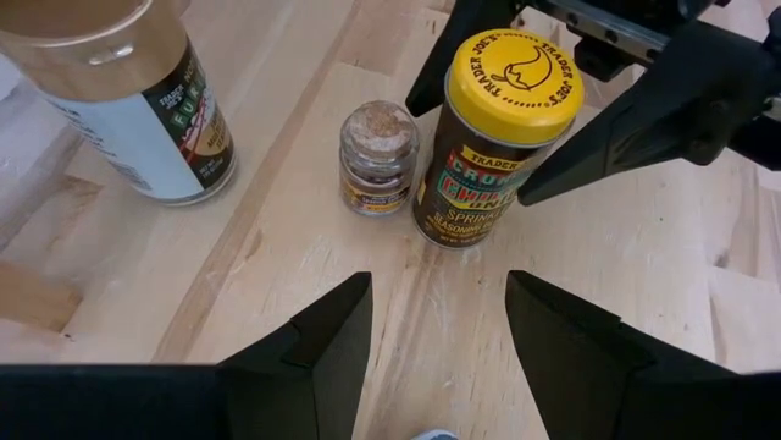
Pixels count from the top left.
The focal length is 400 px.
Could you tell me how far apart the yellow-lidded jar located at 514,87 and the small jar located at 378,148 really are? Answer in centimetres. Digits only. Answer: 7.0
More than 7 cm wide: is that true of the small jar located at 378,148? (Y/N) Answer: N
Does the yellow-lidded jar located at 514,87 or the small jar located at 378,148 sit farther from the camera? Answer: small jar
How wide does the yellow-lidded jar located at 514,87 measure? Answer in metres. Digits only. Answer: 0.042
